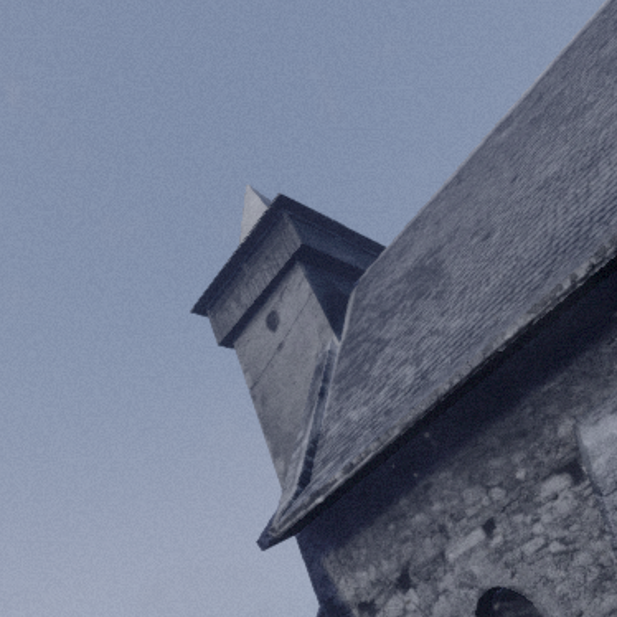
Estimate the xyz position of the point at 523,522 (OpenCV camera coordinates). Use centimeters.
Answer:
(218, 217, 537)

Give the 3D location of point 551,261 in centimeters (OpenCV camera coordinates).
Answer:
(275, -53, 601)

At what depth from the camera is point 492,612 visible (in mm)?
5698

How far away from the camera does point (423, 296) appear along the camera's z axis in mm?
8861

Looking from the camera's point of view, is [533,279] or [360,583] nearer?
[533,279]

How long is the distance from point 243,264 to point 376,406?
25.8ft

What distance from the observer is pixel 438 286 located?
857 centimetres

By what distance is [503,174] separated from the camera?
931 cm

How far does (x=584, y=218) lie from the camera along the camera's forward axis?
599cm

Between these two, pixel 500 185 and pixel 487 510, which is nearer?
pixel 487 510

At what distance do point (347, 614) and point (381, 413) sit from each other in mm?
2550

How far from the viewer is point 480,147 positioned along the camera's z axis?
458 inches

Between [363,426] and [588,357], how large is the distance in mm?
3233

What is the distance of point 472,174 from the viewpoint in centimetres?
1094

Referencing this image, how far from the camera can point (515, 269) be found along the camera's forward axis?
261 inches

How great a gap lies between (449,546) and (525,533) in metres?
0.91

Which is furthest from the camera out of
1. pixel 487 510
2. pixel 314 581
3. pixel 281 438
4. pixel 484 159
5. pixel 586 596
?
pixel 281 438

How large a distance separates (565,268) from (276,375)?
818 centimetres

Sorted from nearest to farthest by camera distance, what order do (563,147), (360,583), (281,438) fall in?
(360,583) → (563,147) → (281,438)

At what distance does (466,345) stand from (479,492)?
1693 mm

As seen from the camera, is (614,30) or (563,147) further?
(614,30)

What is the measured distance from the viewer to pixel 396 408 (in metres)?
6.96

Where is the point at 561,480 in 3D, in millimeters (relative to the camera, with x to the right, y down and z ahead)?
(2484, 1693, 5198)
